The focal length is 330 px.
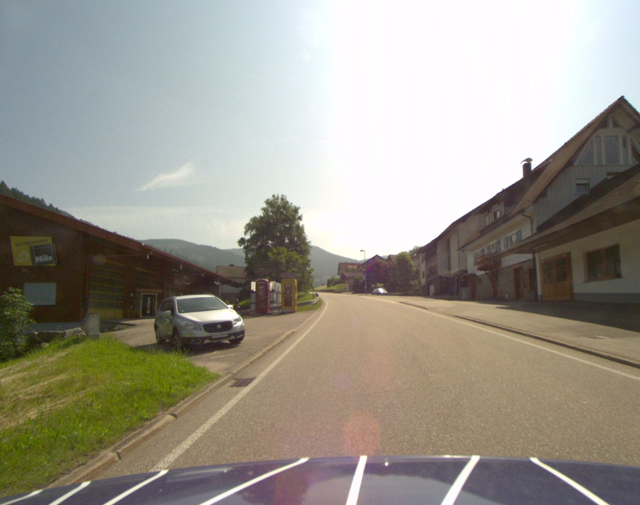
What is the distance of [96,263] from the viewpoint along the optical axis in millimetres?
26814

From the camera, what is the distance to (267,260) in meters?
54.9

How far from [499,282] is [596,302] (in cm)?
1135

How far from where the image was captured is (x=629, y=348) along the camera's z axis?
6530 mm

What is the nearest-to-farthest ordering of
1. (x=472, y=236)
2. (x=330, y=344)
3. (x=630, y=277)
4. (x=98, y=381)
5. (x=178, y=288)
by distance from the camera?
(x=98, y=381) < (x=330, y=344) < (x=630, y=277) < (x=472, y=236) < (x=178, y=288)

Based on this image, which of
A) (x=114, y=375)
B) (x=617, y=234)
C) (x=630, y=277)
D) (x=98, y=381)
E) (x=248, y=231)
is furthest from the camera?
(x=248, y=231)

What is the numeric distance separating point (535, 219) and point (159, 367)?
71.8ft

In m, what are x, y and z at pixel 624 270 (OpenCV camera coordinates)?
(12.87, 0.69, 12.37)

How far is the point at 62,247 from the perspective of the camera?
2488 centimetres

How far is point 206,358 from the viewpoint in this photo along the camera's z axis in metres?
8.86

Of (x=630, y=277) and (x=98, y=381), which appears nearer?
(x=98, y=381)

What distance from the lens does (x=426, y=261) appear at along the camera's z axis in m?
55.0

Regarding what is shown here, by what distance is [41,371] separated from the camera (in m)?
9.23

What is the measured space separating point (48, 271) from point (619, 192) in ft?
111

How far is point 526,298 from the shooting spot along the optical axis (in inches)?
809

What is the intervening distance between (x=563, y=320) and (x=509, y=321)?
6.08ft

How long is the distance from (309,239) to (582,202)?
51.0 meters

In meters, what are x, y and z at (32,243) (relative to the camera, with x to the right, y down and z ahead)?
(-18.53, -0.35, 24.82)

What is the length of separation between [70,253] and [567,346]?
28629 mm

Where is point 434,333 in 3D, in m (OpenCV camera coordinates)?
(3.99, 2.77, 10.70)

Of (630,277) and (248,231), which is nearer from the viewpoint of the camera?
(630,277)

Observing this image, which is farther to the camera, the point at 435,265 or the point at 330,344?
the point at 435,265

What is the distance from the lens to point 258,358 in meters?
8.13
